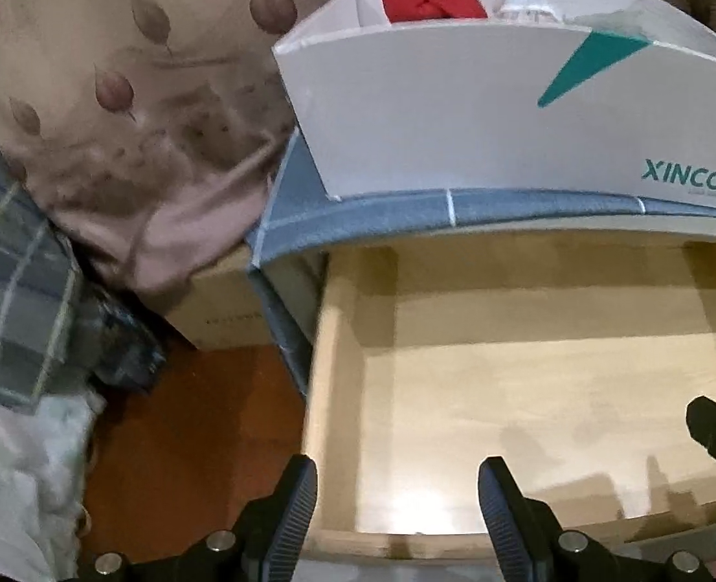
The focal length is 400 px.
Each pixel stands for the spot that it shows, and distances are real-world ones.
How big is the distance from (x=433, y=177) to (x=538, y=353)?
180 mm

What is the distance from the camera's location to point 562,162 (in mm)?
213

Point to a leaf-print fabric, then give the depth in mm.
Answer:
(111, 72), 453 mm

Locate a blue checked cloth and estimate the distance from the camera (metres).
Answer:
(532, 204), 0.227 metres

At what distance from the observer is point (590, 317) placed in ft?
1.06

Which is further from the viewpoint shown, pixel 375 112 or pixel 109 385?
pixel 109 385

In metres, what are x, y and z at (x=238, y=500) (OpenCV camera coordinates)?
(-0.224, 0.364, 0.620)

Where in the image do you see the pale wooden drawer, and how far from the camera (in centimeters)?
(331, 363), 27.7 centimeters

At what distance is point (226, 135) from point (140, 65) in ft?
0.64

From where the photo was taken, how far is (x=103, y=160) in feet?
1.84

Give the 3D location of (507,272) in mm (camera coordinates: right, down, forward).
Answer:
(147, -22, 373)

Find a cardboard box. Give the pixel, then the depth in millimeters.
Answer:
[221, 305], 677 millimeters

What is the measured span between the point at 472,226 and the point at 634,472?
231 mm

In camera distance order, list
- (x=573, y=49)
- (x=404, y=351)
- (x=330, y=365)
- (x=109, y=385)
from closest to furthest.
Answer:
(x=573, y=49), (x=330, y=365), (x=404, y=351), (x=109, y=385)

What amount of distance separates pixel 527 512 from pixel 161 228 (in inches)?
28.08

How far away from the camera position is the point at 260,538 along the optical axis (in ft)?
0.24

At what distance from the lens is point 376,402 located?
32.6 cm

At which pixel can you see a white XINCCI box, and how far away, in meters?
[500,105], 0.193 meters

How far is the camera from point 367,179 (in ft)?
0.84

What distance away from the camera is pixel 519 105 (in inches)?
7.49

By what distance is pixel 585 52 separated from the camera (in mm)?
151

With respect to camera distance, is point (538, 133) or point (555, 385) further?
point (555, 385)
